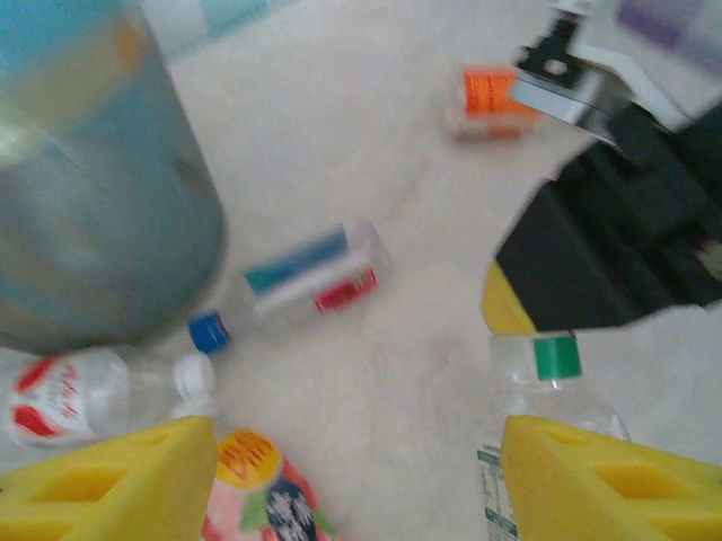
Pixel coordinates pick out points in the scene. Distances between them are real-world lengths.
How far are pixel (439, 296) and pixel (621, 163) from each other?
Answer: 0.238 m
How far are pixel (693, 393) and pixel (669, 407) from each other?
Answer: 0.023 m
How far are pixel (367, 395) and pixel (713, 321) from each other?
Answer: 0.290 m
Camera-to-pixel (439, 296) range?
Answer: 0.379 m
